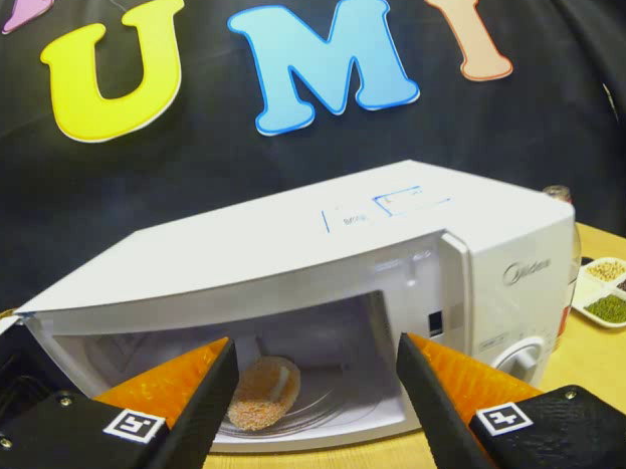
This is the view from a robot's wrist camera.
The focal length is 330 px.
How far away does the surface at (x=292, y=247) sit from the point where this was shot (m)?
The camera is 0.204 metres from the surface at (x=292, y=247).

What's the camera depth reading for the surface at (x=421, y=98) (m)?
It's 0.576 metres away.

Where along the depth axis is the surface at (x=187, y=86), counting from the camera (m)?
0.504 metres or so.

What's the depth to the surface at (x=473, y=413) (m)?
0.078 metres, roughly.

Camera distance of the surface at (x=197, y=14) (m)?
It's about 0.462 metres away.

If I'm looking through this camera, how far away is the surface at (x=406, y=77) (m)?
It's roughly 0.563 metres from the lens.

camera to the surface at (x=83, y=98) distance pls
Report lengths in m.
Its depth is about 0.454 metres.

